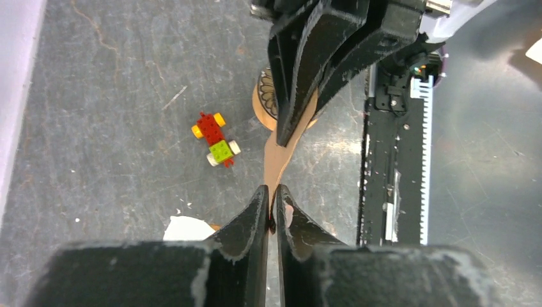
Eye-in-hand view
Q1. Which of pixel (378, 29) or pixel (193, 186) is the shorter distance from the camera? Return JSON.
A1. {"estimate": "pixel (378, 29)"}

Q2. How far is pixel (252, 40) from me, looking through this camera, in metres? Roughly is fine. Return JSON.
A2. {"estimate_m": 0.58}

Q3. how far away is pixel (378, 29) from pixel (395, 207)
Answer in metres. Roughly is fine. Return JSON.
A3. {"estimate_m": 0.48}

